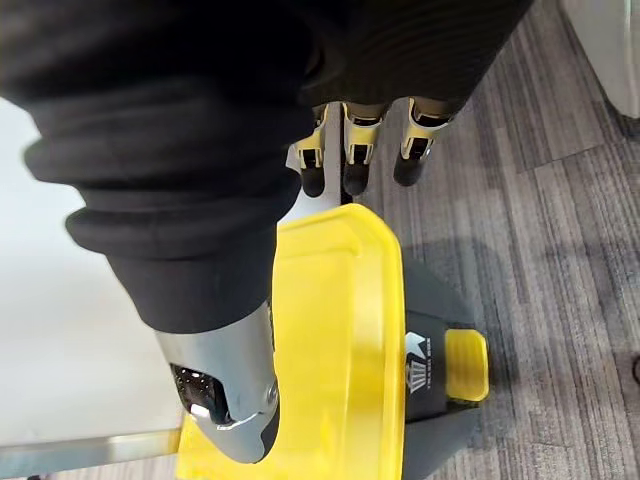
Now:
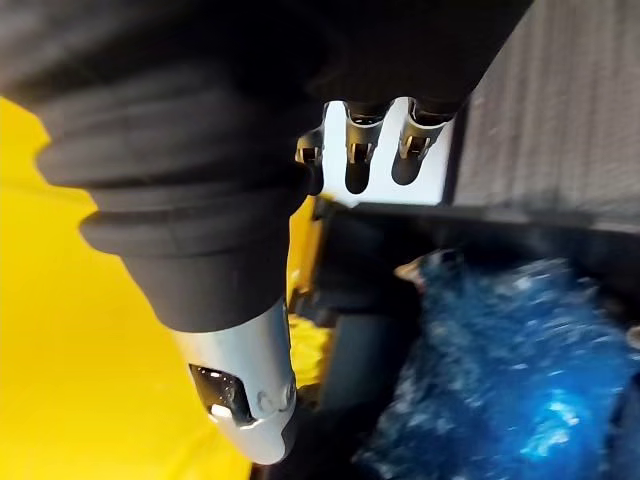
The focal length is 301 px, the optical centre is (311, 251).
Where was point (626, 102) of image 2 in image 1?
[454, 163]
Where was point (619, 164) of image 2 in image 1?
[458, 201]
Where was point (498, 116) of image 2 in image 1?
[386, 185]
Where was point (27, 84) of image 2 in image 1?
on the gripper
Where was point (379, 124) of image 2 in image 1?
on the gripper
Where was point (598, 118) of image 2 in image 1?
[441, 176]
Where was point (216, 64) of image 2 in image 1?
on the gripper
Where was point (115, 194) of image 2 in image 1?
on the gripper
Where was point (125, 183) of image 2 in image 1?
on the gripper
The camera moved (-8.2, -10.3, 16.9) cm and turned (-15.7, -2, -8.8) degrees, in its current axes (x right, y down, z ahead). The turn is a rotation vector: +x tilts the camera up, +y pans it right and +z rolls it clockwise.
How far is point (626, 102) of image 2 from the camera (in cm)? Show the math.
Match in image 1: (454, 163)
Lens distortion: too large to triangulate
Estimated depth ≈ 44.3 cm
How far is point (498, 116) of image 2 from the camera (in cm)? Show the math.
Match in image 1: (386, 185)
Lens distortion: small
With the camera's turn undone = (386, 185) rotated by (15.7, 2, 8.8) degrees = (423, 105)
Disparity in x = 423 − 498 = -75 px
Pixels from centre = 423 − 311 = 112 px
Depth = (focal length × move right − pixels from centre × move ahead) / disparity = (301 × (-8.2) − 112 × 16.9) / (-75) = (-2468.2 − 1892.8) / (-75) = -4361 / (-75) = 58.1 cm
